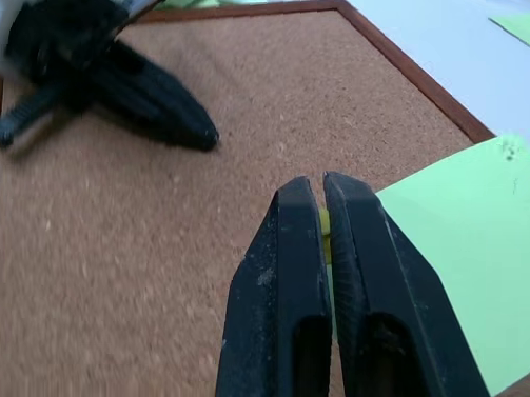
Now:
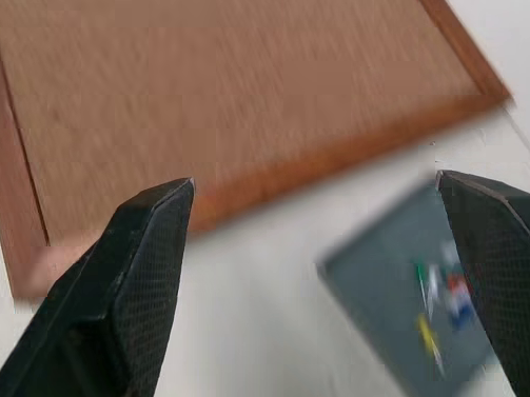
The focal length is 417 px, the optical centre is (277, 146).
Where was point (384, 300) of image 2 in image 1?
out of view
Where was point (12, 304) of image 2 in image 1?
out of view
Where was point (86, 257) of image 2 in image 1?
on the gripper
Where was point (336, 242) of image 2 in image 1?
out of view
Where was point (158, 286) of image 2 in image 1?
on the gripper
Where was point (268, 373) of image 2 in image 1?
out of view
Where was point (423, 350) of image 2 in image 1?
out of view
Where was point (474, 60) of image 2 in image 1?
out of view
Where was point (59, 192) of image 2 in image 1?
out of view
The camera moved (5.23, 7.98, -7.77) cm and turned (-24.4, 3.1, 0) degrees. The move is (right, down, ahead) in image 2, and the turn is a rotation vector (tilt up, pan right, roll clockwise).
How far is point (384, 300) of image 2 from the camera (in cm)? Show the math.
Match in image 1: out of view, so can't triangulate
Depth ≈ 21.2 cm
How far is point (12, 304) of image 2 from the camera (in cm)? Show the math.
Match in image 1: out of view, so can't triangulate
Depth ≈ 18.0 cm
